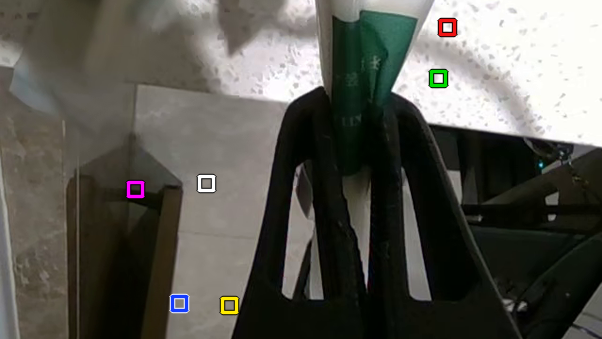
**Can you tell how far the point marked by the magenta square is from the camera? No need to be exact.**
1.4 m.

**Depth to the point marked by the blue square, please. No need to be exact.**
1.6 m.

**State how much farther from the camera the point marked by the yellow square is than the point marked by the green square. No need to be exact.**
1.4 m.

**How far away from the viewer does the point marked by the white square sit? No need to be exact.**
1.4 m.

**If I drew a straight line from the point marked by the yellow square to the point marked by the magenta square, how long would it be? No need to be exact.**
0.5 m.

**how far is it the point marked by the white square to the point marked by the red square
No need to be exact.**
1.2 m.

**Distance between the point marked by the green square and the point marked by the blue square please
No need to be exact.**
1.5 m.

